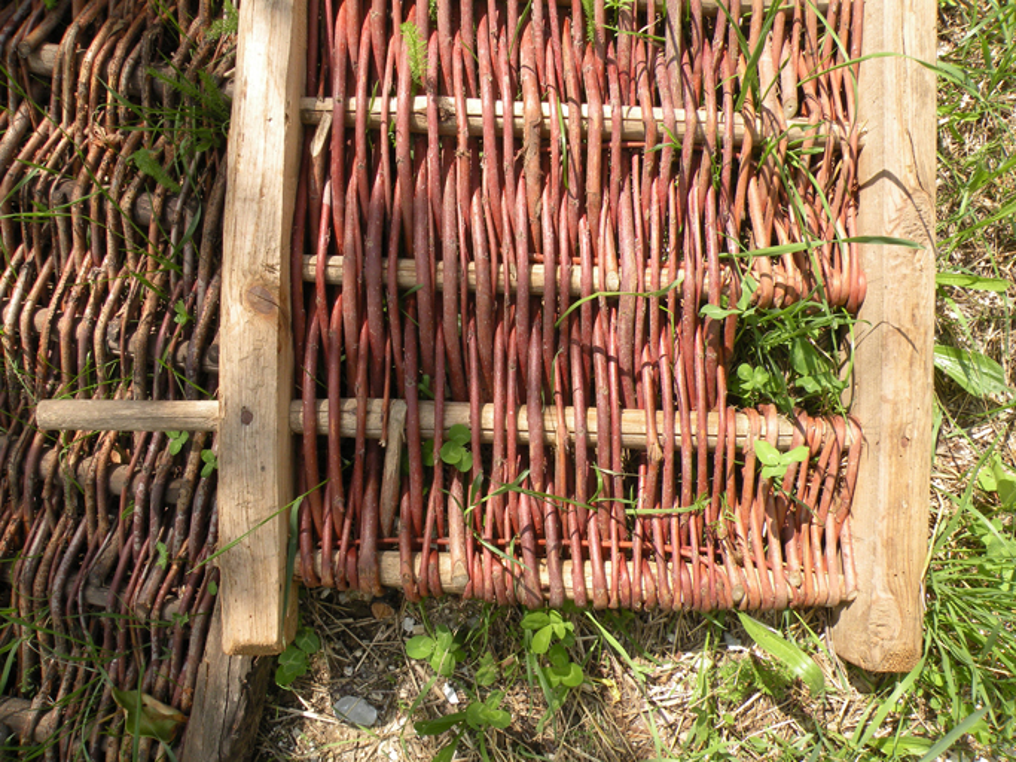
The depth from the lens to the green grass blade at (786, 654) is 53.5 cm.
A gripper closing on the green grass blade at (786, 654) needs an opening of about 1.3 cm.
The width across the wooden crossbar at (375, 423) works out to 2.1 cm.
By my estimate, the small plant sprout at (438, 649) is 55.6 cm from the camera.
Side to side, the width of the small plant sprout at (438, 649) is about 4.1 cm.
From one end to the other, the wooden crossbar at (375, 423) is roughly 44.3 cm.
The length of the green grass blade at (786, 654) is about 7.6 cm.
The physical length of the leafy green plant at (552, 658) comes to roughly 6.7 cm.
